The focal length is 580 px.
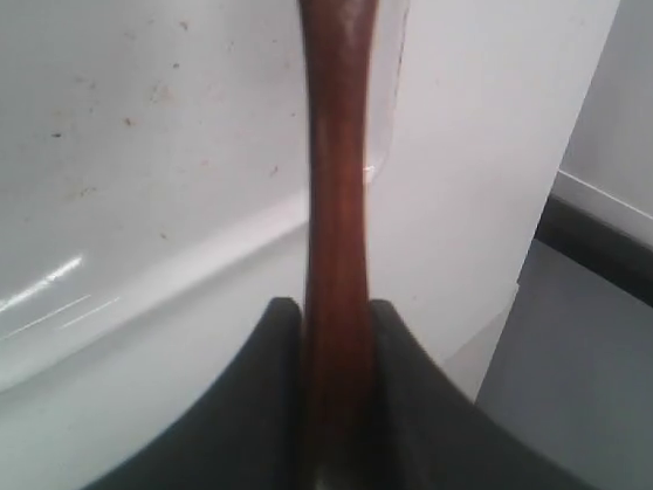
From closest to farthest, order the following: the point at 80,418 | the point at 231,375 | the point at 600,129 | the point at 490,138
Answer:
the point at 231,375, the point at 80,418, the point at 490,138, the point at 600,129

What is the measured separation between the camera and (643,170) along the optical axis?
3.420ft

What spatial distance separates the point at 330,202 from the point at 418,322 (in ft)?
1.561

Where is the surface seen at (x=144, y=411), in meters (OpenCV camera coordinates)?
(-0.099, 0.091, 0.325)

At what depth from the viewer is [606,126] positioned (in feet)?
3.413

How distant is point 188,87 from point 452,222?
31.3cm

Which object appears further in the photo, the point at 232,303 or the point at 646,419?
the point at 646,419

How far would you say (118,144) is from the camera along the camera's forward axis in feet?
0.766

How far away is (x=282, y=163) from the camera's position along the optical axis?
1.009ft

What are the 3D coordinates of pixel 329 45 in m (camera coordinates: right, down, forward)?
(0.000, -0.031, 0.088)

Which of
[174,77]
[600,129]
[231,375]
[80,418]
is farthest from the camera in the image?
[600,129]

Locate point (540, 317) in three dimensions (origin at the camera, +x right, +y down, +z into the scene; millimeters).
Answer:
(449, 152, 1223)

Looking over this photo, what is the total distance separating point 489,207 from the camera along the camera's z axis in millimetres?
548

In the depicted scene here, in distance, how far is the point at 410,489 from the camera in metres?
0.062

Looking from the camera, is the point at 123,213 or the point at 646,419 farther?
the point at 646,419

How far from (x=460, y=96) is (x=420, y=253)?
138 millimetres

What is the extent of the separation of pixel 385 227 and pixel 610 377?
93.6cm

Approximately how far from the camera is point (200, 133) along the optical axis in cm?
25.9

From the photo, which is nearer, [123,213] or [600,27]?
[123,213]

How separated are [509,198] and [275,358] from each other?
521 millimetres

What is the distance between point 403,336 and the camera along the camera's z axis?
0.327ft

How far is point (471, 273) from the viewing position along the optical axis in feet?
1.952

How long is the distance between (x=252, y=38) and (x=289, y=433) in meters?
0.205
